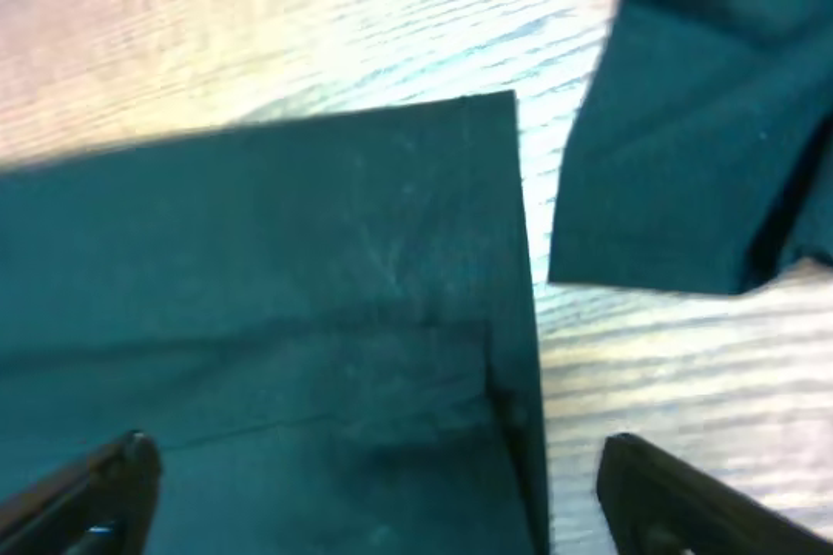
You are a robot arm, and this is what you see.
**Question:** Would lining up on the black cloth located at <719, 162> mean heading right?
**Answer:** yes

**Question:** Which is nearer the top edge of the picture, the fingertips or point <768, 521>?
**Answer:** the fingertips

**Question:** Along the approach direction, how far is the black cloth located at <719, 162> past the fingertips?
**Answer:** roughly 103 millimeters

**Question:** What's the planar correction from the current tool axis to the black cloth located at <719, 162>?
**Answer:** right by 119 millimeters; up by 35 millimeters

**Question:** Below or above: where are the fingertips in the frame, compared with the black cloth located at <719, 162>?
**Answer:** below

